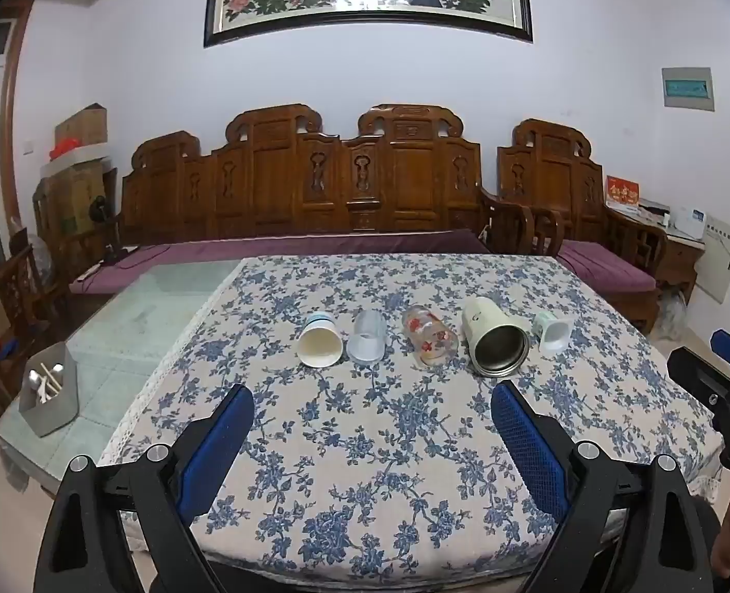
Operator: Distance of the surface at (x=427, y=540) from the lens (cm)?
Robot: 23.8 cm
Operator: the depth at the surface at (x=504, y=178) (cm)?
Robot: 145.0 cm
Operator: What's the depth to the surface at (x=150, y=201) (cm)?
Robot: 151.3 cm
